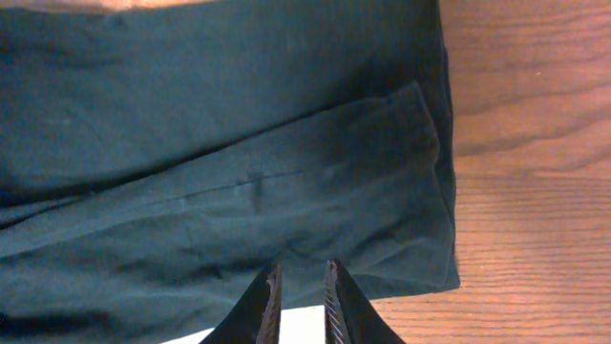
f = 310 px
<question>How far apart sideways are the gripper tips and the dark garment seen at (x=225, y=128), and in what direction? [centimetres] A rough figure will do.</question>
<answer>5cm to the left</answer>
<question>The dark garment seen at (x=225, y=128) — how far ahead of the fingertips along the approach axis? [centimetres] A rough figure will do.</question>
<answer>11cm</answer>
